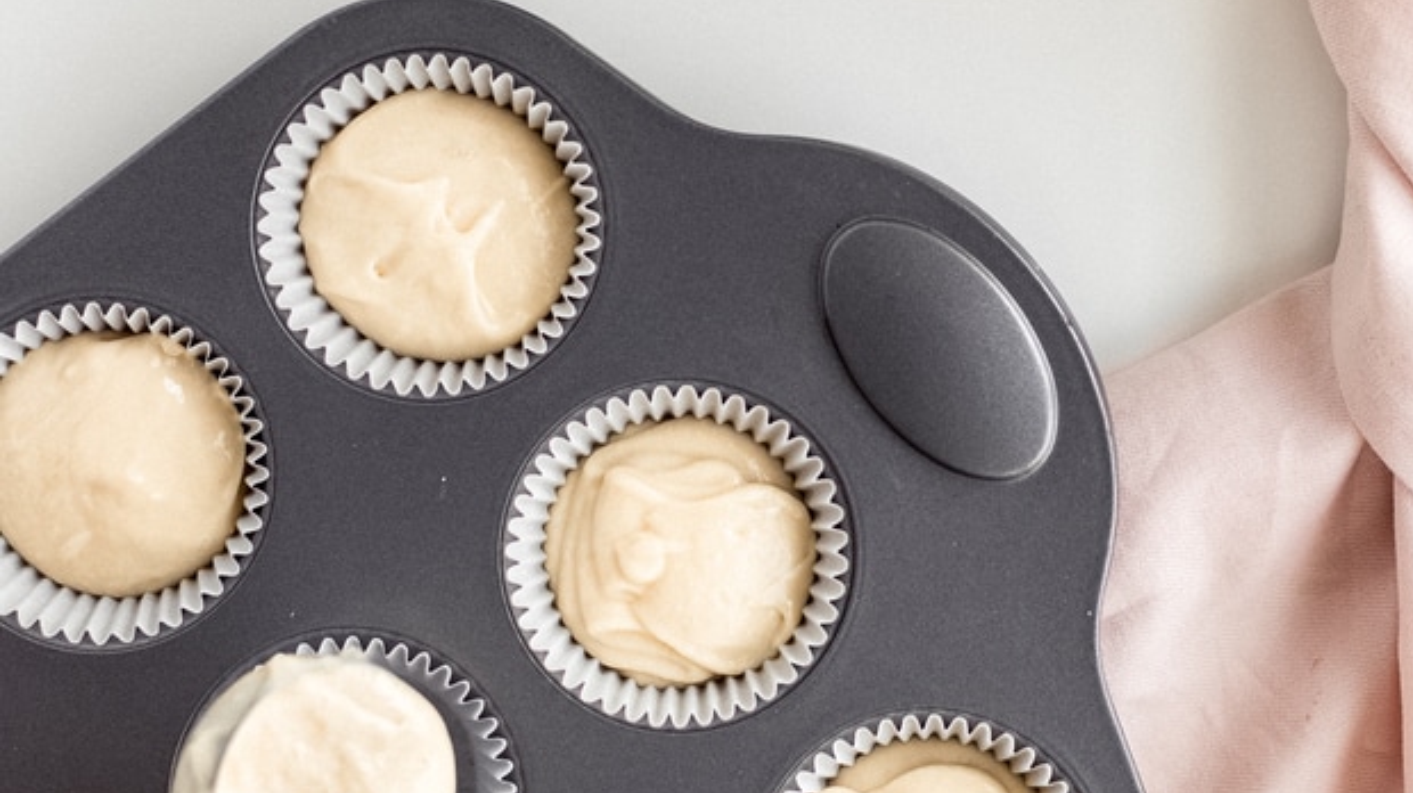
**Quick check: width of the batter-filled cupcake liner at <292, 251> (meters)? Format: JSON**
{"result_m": 0.069}

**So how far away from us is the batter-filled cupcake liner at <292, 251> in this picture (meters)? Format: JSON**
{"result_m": 0.616}

